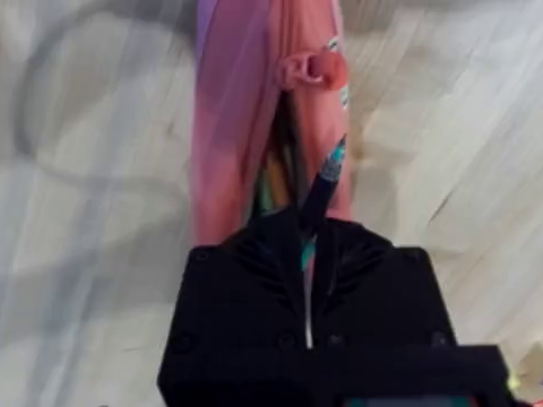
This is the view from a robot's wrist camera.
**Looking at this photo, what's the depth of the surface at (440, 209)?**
Roughly 32.0 cm from the viewpoint.

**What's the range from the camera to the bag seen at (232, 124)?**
Roughly 19.5 cm.

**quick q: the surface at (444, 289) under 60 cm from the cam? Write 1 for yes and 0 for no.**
1

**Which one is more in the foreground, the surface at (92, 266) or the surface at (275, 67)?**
The surface at (275, 67) is nearer.

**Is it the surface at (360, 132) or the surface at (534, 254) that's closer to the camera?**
It looks like the surface at (360, 132) is nearer.

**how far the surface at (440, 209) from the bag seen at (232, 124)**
20.2 cm or so.

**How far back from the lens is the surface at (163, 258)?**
Close to 32.7 cm.

